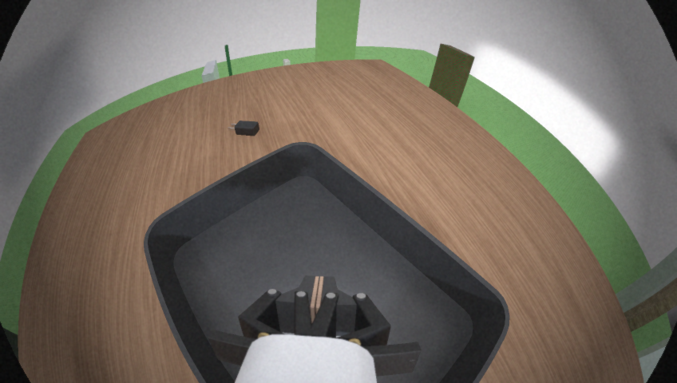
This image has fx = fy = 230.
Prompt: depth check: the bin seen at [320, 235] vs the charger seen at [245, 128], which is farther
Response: the charger

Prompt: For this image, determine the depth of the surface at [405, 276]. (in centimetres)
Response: 22.7 centimeters

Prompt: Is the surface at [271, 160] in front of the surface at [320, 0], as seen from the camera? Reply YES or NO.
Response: YES

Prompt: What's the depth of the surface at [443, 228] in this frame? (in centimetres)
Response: 27.4 centimeters

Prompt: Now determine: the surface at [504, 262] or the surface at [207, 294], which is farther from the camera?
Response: the surface at [504, 262]

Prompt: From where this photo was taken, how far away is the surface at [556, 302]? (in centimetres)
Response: 19.0 centimeters

